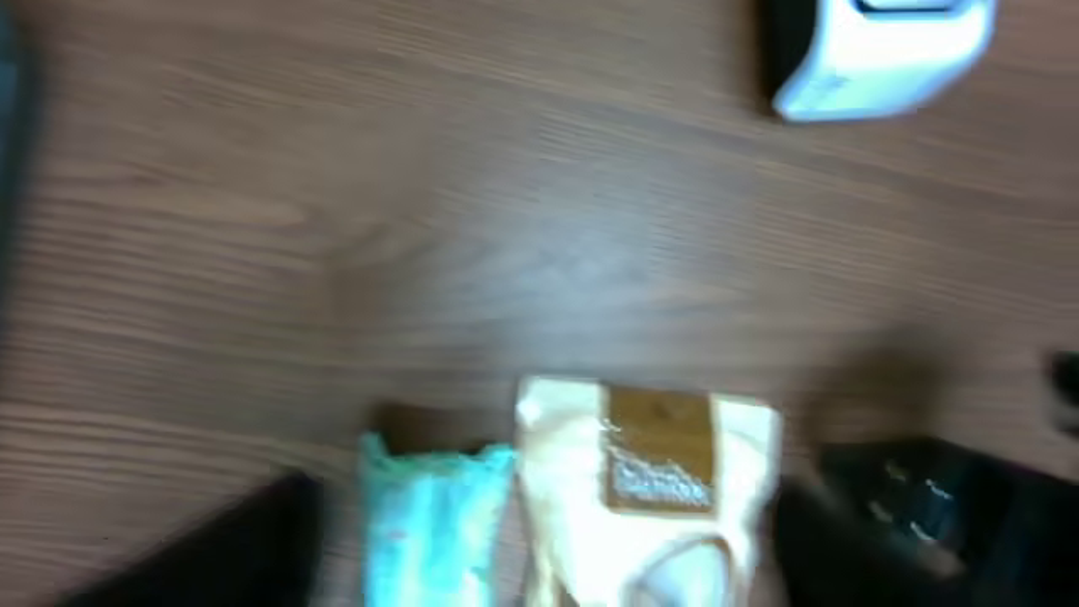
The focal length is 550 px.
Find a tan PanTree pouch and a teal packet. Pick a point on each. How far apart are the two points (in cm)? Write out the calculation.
Tan PanTree pouch: pixel (649, 462), depth ~ 28.9 cm
Teal packet: pixel (435, 494), depth ~ 26.7 cm
Difference across the image ~ 10.9 cm
Depth difference = 28.9 - 26.7 = 2.2 cm
Distance = sqrt(difference across the image**2 + depth difference**2) = sqrt(10.9**2 + 2.2**2) = 11.1 cm
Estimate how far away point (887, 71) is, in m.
0.275
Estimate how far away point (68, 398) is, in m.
0.269
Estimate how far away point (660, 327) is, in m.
0.316
